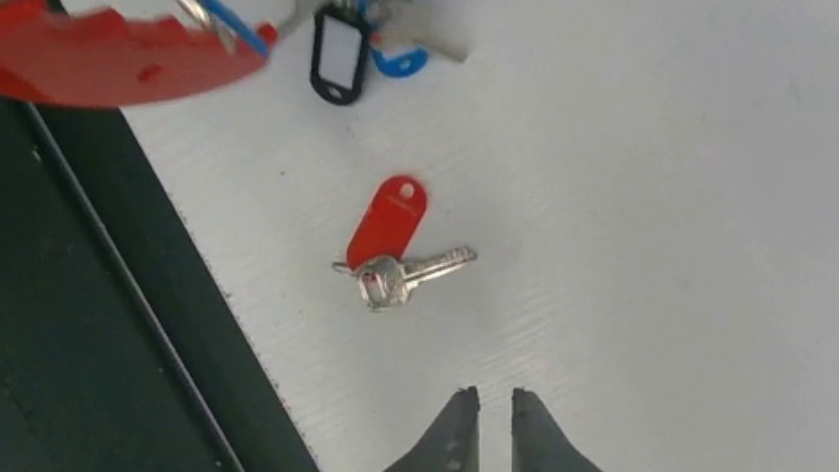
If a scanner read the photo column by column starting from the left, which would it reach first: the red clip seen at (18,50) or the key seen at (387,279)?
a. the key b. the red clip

b. the red clip

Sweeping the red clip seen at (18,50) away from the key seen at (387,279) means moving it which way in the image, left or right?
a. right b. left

b. left

